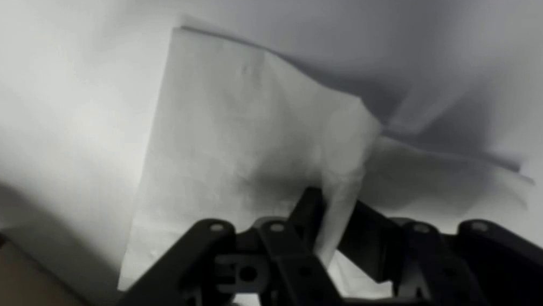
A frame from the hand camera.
Operator: i need the depth for the napkin @ (x=213, y=131)
Robot: 15.5 centimeters
Operator: i need the depth for pixel (x=449, y=54)
Robot: 15.2 centimeters
Operator: i need the depth for pixel (x=145, y=97)
Robot: 15.2 centimeters
Operator: i need the depth for pixel (x=32, y=103)
Robot: 15.1 centimeters
Operator: i need the depth for pixel (x=5, y=96)
Robot: 15.0 centimeters
Operator: i need the depth for pixel (x=80, y=268)
Robot: 17.4 centimeters
Operator: Depth reading at pixel (x=191, y=83)?
Robot: 14.9 centimeters
